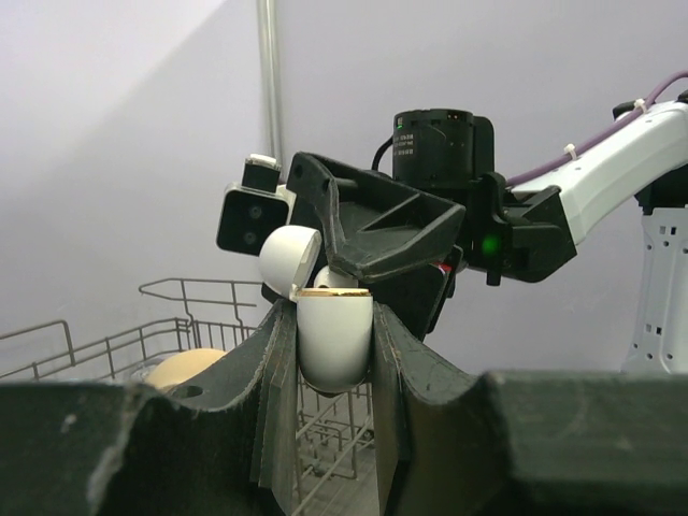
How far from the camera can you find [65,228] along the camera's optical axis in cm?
63.5

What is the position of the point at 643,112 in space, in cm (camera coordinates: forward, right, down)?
(38.1, 27.3, -13.5)

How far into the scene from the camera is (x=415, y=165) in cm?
28.0

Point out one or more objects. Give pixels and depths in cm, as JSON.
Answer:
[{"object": "lid", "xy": [290, 258], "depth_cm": 12.5}, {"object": "charging case", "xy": [335, 349], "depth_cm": 11.4}]

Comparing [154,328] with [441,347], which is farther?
[441,347]

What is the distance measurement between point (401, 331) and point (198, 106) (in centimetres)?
85.7

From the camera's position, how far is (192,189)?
0.84 metres

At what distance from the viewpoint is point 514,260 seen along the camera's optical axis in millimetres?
294

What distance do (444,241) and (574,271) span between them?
0.68 metres

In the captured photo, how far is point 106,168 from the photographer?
688 mm

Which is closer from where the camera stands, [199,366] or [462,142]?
[462,142]

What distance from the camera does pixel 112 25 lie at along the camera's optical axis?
27.06 inches

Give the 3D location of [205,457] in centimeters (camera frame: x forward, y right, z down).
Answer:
(5.2, -1.7, 2.4)

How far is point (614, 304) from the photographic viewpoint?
732 millimetres

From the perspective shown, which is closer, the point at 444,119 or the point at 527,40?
the point at 444,119

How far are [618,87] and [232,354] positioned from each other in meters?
0.81

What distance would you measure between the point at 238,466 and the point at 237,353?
41 mm

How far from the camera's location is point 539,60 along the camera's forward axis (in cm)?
73.6
